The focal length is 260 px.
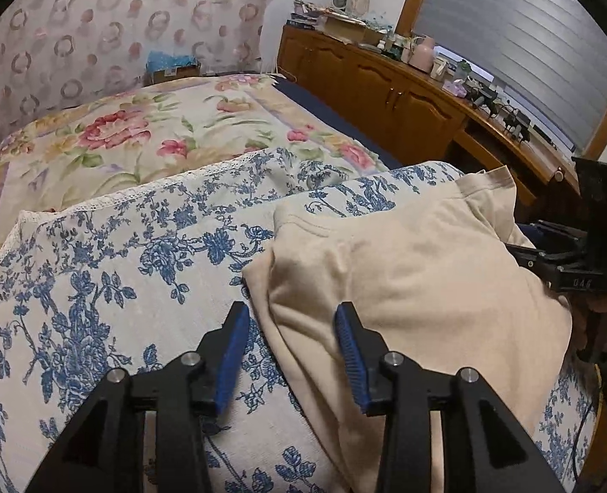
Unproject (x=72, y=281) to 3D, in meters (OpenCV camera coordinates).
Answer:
(-0.137, 0.021, 0.109)

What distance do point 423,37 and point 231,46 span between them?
1313mm

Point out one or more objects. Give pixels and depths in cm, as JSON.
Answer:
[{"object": "blue-flowered cover", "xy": [98, 300], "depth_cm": 10.9}]

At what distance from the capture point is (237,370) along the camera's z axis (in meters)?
0.09

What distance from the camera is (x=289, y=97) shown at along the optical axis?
0.98 metres

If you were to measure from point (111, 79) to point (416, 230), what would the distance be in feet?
6.18

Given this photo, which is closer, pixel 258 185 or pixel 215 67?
pixel 258 185

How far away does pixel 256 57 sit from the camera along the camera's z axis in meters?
1.56

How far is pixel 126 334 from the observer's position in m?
0.10

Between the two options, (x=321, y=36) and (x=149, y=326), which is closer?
(x=149, y=326)

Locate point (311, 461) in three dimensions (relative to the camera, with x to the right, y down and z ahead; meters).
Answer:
(0.005, 0.100, 0.091)

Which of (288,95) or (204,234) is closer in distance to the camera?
(204,234)

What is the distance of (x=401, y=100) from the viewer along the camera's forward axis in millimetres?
1144

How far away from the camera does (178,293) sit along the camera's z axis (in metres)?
0.13

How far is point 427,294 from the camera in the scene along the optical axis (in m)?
0.13

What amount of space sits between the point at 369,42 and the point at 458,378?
68.59 inches

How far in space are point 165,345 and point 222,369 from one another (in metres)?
0.05

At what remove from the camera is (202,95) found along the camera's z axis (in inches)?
33.75
